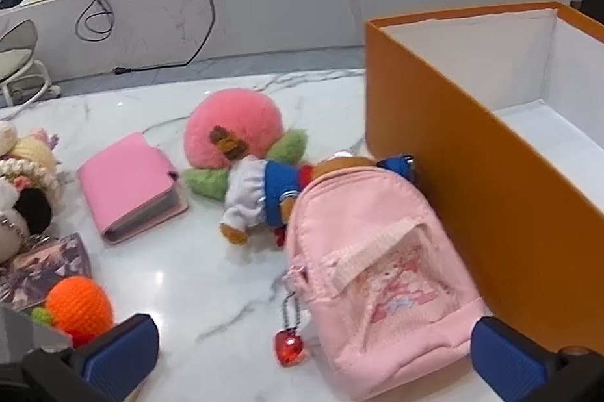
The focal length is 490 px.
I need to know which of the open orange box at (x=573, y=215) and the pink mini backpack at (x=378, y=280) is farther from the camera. pink mini backpack
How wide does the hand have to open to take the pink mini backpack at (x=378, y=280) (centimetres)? 8.7
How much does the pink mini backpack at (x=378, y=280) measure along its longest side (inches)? 4.9
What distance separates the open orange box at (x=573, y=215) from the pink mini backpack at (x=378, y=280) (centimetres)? 10.4
